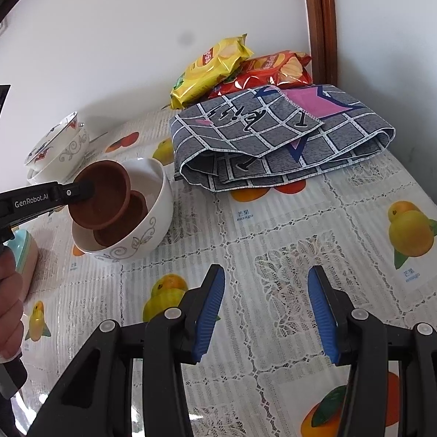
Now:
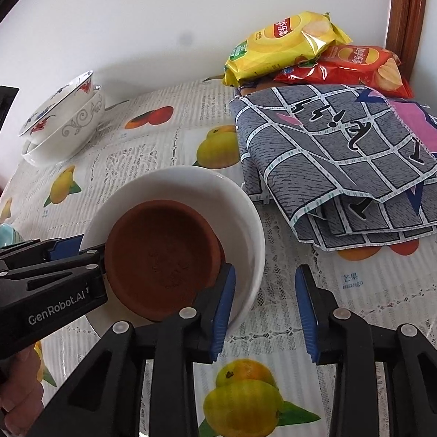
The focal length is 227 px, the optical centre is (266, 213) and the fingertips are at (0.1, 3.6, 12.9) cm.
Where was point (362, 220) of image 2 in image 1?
[244, 171]
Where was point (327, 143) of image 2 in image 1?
[227, 130]
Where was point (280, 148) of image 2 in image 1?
[184, 137]
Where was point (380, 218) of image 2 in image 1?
[261, 168]
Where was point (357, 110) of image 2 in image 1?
[253, 104]
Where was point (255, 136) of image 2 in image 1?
[175, 136]
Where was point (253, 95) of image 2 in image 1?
[183, 112]
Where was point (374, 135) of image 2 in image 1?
[267, 117]
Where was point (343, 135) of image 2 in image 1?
[241, 123]
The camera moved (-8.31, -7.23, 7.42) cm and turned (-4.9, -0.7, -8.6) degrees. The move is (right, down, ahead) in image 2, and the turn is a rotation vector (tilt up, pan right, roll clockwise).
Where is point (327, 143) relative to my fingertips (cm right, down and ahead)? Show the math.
Same point in image 1: (227, 130)
Lens distortion: too large to triangulate
Depth by eye ≈ 18.9 cm
Right of the camera ≈ 5.4 cm
Down from the camera ≈ -6.3 cm
Offset = (right, down, depth) − fingertips = (5.4, -6.3, 18.9) − (0.1, 3.6, 12.9) = (5.3, -9.9, 6.0) cm
Is that point where the fingertips would close? no
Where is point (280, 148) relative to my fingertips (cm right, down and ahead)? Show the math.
Same point in image 1: (184, 137)
Lens distortion: too large to triangulate
Depth by eye ≈ 14.8 cm
Right of the camera ≈ 0.9 cm
Down from the camera ≈ -4.4 cm
Offset = (right, down, depth) − fingertips = (0.9, -4.4, 14.8) − (0.1, 3.6, 12.9) = (0.8, -8.0, 1.9) cm
Is that point where the fingertips would close? no
